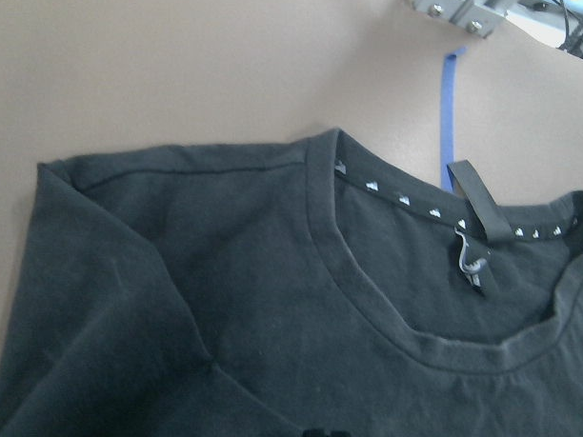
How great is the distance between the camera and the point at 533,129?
32.0 centimetres

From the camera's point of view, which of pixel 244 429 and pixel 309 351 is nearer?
pixel 244 429

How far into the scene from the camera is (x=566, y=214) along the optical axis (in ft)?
0.953

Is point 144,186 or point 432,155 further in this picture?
point 432,155

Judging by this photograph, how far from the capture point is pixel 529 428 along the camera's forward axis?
23.1cm

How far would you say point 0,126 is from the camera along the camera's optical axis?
0.674 feet

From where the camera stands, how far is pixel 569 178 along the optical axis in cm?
31.4

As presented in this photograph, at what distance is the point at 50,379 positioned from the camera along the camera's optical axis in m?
0.157

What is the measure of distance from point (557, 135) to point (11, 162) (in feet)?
1.146

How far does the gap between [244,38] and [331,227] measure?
130 millimetres

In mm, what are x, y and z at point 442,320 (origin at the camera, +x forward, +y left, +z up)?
(239, -82, -55)

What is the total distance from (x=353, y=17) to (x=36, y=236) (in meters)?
0.237

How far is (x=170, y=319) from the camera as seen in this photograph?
0.616 feet

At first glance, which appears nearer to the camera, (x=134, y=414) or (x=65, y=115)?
(x=134, y=414)

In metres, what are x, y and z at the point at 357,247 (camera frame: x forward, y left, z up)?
(0.238, -0.036, -0.015)

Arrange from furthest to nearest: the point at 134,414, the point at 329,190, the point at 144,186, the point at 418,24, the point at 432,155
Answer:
the point at 418,24, the point at 432,155, the point at 329,190, the point at 144,186, the point at 134,414

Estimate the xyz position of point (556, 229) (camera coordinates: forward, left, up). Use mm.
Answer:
(287, -173, -7)

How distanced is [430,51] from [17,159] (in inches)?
10.41

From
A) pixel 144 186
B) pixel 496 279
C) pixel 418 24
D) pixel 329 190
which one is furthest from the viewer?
pixel 418 24

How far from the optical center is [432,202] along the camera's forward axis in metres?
0.261

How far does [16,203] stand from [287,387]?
145mm

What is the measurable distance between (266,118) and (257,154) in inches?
1.15

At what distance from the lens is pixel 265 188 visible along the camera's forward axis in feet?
0.750
